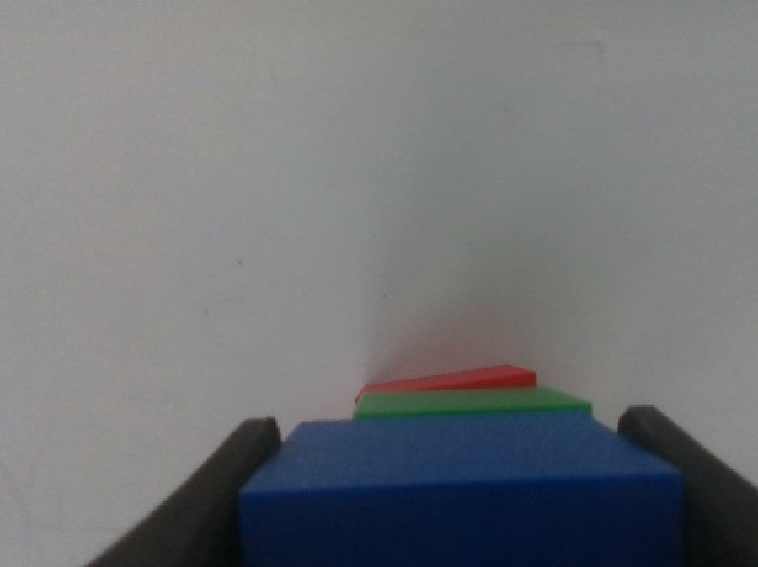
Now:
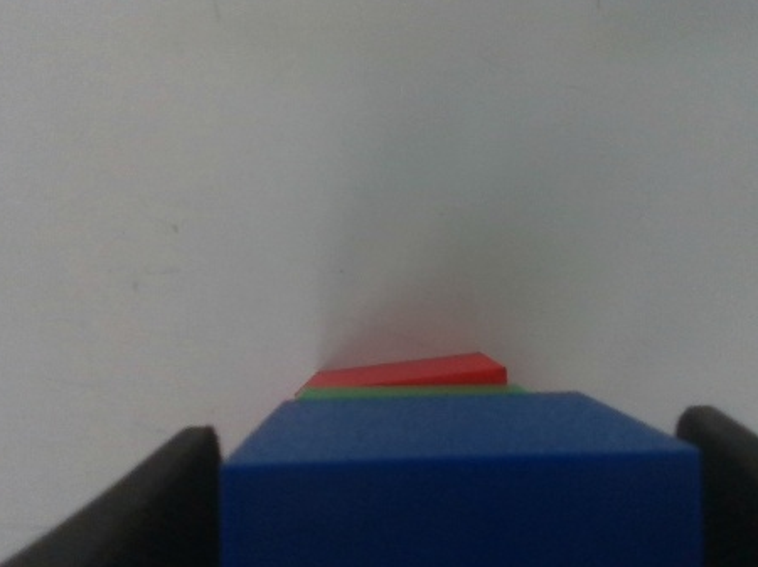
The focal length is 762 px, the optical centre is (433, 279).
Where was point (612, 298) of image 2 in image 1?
[624, 314]
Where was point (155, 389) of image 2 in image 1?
[224, 403]
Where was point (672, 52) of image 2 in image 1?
[669, 98]
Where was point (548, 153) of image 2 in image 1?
[563, 188]
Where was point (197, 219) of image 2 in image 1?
[259, 253]
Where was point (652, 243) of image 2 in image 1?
[658, 264]
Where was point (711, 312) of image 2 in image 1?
[714, 324]
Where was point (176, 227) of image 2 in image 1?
[240, 261]
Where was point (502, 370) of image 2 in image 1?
[532, 377]
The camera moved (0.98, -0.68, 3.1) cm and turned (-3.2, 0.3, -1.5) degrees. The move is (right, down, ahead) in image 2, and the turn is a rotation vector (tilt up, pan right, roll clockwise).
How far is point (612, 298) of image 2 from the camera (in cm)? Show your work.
Match in image 1: (624, 314)
Lens distortion: small
Corrected for the turn = (624, 314) rotated by (3.2, -0.3, 1.5) degrees = (619, 276)
Disparity in y = 276 − 298 = -22 px
Pixels from centre = 276 − 279 = -3 px
Depth = (focal length × move down − pixels from centre × move ahead) / disparity = (762 × (-0.68) − (-3) × 3.1) / (-22) = (-518.16 − (-9.3)) / (-22) = -508.86 / (-22) = 23.1 cm
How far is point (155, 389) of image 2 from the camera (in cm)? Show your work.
Match in image 1: (224, 403)
Lens distortion: small
Corrected for the turn = (224, 403) rotated by (3.2, -0.3, 1.5) degrees = (219, 354)
Disparity in x = 219 − 155 = 64 px
Pixels from centre = 219 − 433 = -214 px
Depth = (focal length × move right − pixels from centre × move ahead) / disparity = (762 × 0.98 − (-214) × 3.1) / 64 = (746.76 − (-663.4)) / 64 = 1410.16 / 64 = 22.0 cm
